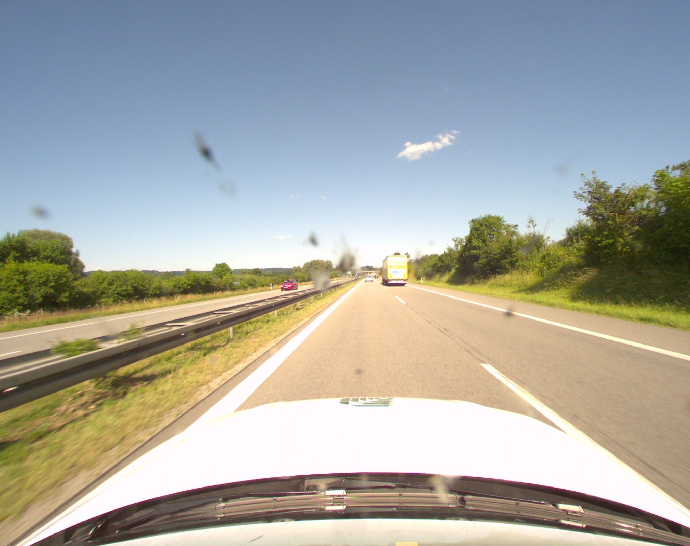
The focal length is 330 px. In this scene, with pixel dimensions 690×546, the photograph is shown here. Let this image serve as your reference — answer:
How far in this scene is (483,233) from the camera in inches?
1362

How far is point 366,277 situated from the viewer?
7449 centimetres

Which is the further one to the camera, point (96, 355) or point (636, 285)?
point (636, 285)

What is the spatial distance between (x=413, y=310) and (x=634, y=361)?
332 inches

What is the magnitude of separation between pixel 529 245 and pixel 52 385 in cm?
3055

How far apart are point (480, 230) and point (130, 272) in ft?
127

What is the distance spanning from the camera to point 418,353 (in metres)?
6.15

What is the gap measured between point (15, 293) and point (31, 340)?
19.5m

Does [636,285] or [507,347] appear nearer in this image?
[507,347]

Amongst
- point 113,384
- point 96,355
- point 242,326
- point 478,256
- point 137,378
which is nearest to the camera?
point 96,355

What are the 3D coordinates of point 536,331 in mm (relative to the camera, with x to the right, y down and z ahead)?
(4937, 1476, 8141)

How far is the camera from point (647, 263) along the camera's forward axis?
14287mm

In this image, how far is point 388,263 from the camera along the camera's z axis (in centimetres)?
4091

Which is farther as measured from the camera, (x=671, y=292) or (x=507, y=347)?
(x=671, y=292)

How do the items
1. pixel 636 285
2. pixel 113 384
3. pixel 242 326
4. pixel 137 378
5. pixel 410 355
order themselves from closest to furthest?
pixel 113 384 → pixel 137 378 → pixel 410 355 → pixel 242 326 → pixel 636 285

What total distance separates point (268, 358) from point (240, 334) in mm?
2659

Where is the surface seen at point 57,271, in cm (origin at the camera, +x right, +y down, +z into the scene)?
(-2166, -9, 2608)

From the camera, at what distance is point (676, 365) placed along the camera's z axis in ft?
16.1

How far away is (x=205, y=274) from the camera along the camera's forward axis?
51.2 m

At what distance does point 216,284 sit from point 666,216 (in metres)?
54.2

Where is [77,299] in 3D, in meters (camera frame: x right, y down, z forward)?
(-23.10, 2.25, 29.82)

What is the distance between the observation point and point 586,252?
18.2m

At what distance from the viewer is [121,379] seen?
462 cm
